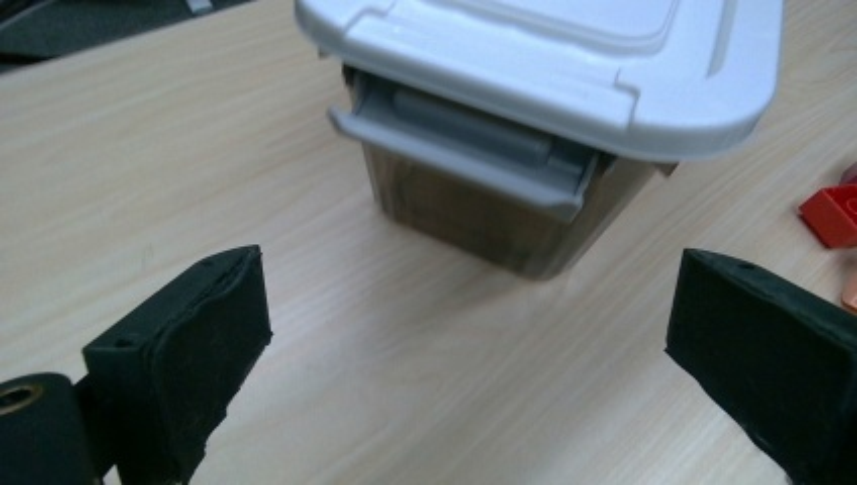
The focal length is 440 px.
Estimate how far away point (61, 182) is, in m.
0.27
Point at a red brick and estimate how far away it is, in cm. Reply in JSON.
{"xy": [833, 215], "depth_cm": 25.8}
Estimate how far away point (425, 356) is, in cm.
21.9
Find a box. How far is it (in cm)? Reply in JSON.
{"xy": [526, 152], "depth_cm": 15.7}
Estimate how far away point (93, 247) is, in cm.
24.2
